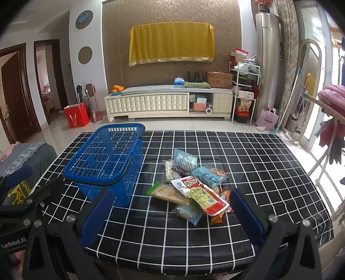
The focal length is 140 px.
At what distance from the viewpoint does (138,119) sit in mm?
1932

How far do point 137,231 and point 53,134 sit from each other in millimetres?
2586

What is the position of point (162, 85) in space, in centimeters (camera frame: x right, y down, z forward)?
(-14.3, -81.0, 194.0)

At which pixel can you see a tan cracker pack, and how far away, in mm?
[168,194], 340 mm

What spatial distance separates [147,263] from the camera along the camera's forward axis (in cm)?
20.1

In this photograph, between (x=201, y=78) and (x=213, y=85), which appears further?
(x=201, y=78)

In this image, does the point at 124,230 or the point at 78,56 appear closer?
the point at 124,230

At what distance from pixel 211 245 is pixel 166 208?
0.154 meters

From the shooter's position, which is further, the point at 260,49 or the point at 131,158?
the point at 260,49

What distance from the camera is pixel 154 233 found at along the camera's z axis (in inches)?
10.59

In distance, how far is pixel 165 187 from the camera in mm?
372

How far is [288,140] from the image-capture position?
1.385m

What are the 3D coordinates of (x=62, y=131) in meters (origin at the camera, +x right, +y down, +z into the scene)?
(-1.882, -0.176, 1.834)

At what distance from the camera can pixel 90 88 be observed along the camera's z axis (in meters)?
1.935

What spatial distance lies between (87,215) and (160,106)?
1810mm

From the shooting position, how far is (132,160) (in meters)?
0.350

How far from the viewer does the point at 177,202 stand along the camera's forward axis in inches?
12.48

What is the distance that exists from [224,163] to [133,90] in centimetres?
162.4
